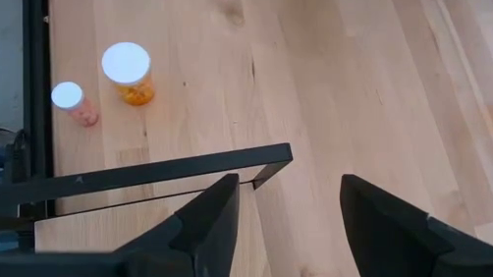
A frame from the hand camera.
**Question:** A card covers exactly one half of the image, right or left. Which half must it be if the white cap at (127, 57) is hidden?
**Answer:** Left

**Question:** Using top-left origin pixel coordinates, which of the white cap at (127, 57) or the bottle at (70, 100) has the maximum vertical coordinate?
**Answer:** The bottle

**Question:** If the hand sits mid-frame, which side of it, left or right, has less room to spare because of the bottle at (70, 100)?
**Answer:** Left

